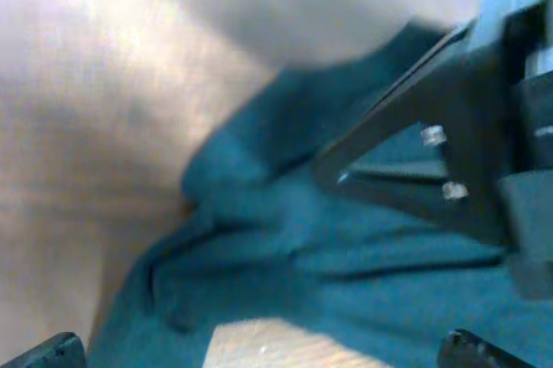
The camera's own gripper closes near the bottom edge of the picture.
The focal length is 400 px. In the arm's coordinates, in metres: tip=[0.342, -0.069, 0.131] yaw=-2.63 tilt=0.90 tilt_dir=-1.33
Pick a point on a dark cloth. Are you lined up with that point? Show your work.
Dark cloth: pixel (290, 253)
Spot straight below the gripper: (179, 366)
Gap right in the picture: about 0.064 m
Gap up in the picture: about 0.069 m
Picture right, in the arm's axes = (cos(yaw), sin(yaw)) = (cos(-2.63), sin(-2.63)) = (-0.872, -0.490)
Picture up, in the arm's axes = (-sin(yaw), cos(yaw)) = (0.490, -0.872)
Move = gap right * picture right + gap up * picture up = 0.064 * (-0.872, -0.490) + 0.069 * (0.490, -0.872) = (-0.022, -0.092) m
Goal = tip + move = (0.342, -0.069) + (-0.022, -0.092) = (0.320, -0.161) m
Length of the move = sqrt((-0.022)^2 + (-0.092)^2) = 0.095 m
Lined up (within 0.02 m)? 0.095 >= 0.02, so no
